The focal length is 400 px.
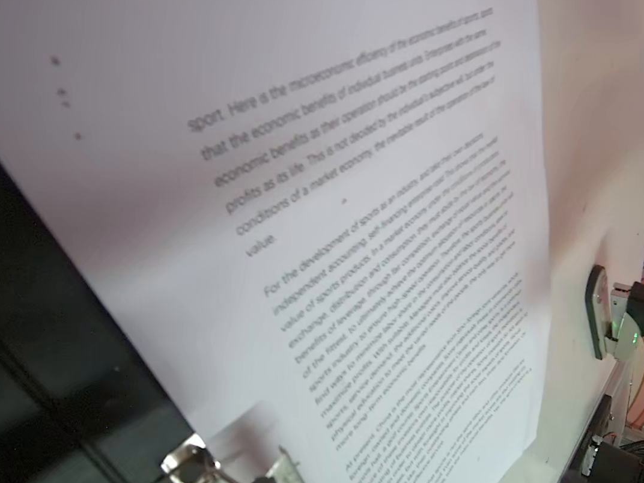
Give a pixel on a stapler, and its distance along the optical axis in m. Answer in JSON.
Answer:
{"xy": [605, 319], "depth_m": 0.391}

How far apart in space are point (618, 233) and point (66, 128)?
0.503 m

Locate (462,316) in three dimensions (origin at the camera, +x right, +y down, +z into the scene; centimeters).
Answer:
(7.4, 3.7, 20.0)

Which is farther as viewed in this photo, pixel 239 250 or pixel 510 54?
pixel 510 54

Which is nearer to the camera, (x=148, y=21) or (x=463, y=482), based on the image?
(x=148, y=21)

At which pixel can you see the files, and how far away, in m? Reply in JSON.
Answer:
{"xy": [330, 169], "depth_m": 0.131}

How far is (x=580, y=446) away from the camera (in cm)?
45.8

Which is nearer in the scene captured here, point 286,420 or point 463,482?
point 286,420

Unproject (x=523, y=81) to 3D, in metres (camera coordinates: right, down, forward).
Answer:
(0.104, -0.077, 0.197)

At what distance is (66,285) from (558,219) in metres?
0.292

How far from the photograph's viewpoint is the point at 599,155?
12.41 inches

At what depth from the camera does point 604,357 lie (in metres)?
0.438

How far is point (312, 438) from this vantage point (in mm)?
143

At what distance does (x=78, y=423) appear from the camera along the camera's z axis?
100mm

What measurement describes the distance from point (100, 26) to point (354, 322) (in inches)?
4.01

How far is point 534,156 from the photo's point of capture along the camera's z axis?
220 mm

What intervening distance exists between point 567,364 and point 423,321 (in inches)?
10.92

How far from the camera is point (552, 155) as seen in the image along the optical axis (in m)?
0.249

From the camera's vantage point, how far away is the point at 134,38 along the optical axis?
95 millimetres
